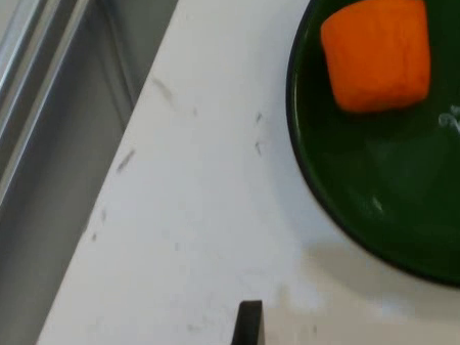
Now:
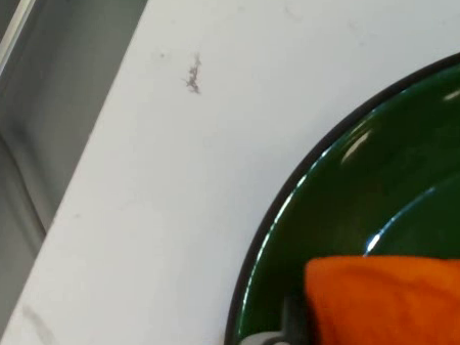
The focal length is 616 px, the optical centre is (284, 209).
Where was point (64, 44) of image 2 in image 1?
out of view
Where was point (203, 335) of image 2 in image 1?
[270, 86]
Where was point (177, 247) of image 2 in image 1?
[252, 33]
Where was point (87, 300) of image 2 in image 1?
[194, 71]
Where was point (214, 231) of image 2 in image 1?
[276, 22]
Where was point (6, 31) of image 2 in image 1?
out of view
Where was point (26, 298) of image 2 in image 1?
[153, 73]
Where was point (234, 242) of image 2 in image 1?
[289, 27]
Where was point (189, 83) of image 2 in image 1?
out of view
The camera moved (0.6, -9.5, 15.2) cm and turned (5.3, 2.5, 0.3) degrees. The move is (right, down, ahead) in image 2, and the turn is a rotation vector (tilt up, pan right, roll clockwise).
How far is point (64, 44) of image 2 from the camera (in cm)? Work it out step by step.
In image 1: out of view, so can't triangulate
Depth ≈ 53.8 cm
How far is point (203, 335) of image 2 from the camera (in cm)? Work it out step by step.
In image 1: (270, 86)
Lens distortion: small
Without the rotation = (270, 86) rotated by (-5.3, -2.5, -0.3) degrees = (243, 144)
Parallax in y = 144 − 335 = -191 px
Pixels from centre = 144 − 209 = -65 px
Depth = (focal length × move down − pixels from centre × move ahead) ÷ parallax = (616 × (-9.5) − (-65) × 15.2) ÷ (-191) = (-5852 − (-988)) ÷ (-191) = -4864 ÷ (-191) = 25.5 cm
